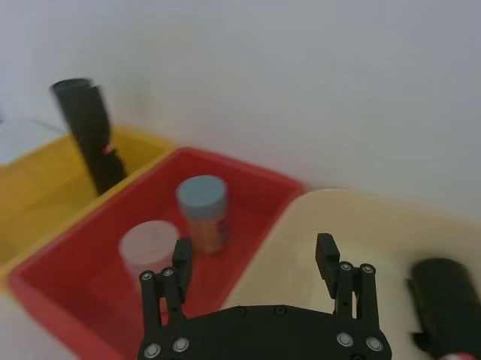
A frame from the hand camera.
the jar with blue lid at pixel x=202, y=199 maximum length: 3.5 inches
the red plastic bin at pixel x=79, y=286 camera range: 12.1 inches
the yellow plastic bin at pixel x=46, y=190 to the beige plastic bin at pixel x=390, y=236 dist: 18.1 inches
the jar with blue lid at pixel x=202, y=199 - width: 1.7 inches
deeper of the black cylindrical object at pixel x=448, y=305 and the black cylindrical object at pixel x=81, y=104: the black cylindrical object at pixel x=81, y=104
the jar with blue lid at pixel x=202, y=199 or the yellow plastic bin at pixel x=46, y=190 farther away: the yellow plastic bin
